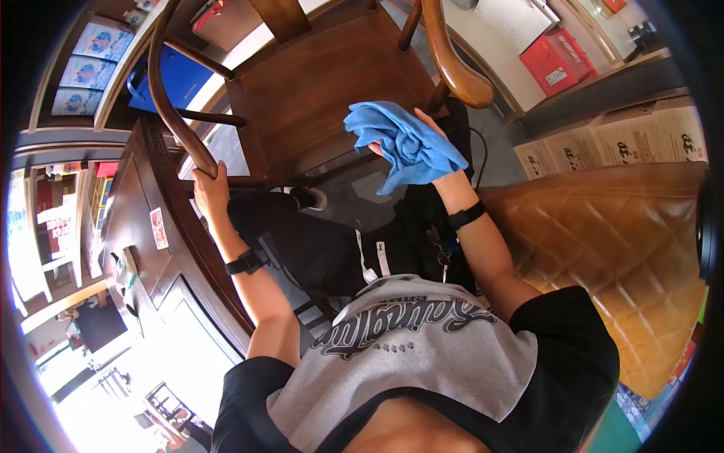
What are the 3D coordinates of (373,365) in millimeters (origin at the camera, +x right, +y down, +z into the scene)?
(11, 126, 185)

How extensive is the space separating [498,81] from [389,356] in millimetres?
995

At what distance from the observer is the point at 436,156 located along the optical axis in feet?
1.078

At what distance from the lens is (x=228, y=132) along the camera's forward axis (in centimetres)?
101.7

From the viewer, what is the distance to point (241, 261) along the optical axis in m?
0.337

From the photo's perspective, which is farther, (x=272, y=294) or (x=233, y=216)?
(x=233, y=216)

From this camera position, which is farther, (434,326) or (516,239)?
(516,239)

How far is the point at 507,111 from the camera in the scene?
757mm

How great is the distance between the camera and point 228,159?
104.4cm

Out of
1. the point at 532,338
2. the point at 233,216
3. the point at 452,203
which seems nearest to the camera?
the point at 532,338

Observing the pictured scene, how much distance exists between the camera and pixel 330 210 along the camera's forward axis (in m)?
1.027

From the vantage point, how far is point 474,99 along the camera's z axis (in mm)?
313

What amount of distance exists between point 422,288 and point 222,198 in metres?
0.356

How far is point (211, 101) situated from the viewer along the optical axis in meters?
0.769

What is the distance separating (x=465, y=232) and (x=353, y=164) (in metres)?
0.687

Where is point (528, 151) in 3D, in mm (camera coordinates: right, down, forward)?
(734, -333, 783)

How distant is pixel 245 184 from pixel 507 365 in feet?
2.239

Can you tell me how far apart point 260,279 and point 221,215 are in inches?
4.93

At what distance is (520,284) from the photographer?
0.815ft

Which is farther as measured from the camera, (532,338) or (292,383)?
(292,383)

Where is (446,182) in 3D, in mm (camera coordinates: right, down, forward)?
(140, -73, 357)

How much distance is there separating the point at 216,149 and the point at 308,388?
124.9 centimetres

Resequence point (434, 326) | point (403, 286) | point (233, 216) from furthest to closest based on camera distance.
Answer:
1. point (233, 216)
2. point (403, 286)
3. point (434, 326)
